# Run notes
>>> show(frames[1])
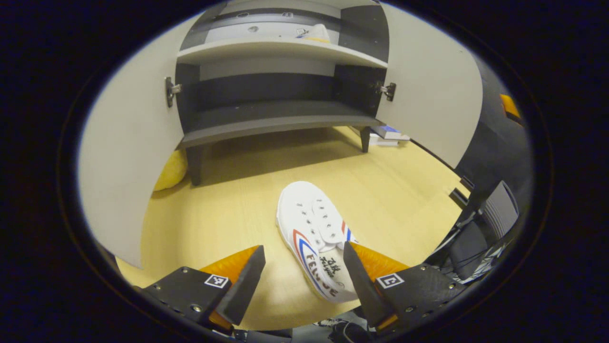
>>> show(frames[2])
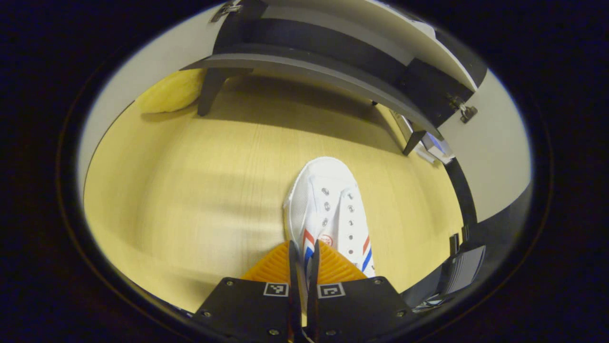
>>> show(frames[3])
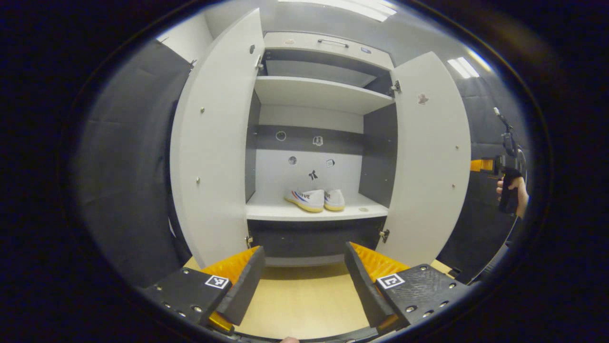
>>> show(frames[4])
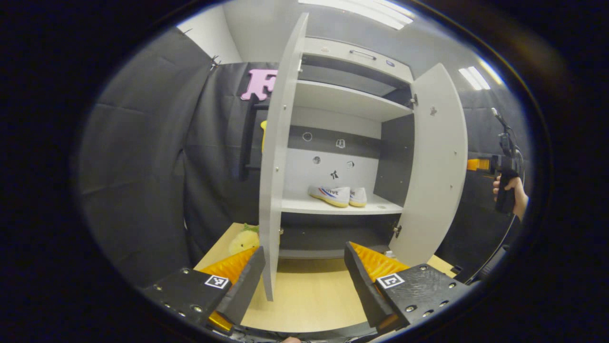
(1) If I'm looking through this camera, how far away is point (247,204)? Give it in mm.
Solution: 958
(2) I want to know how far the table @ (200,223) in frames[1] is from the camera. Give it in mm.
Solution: 204
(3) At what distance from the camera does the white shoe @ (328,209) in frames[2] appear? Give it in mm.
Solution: 151
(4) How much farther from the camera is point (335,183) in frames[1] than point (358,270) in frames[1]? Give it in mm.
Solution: 223
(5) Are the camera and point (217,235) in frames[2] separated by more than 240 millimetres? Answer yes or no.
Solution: no
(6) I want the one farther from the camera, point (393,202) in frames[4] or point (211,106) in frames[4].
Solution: point (211,106) in frames[4]
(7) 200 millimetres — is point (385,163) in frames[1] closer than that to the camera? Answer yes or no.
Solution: no
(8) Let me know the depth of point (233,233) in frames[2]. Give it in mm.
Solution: 133
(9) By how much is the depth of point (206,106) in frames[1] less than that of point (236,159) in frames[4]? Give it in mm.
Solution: 542
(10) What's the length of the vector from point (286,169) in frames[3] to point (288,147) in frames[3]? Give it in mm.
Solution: 113
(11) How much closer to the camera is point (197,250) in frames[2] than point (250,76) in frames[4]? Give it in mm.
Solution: 756
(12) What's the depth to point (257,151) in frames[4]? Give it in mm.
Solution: 904
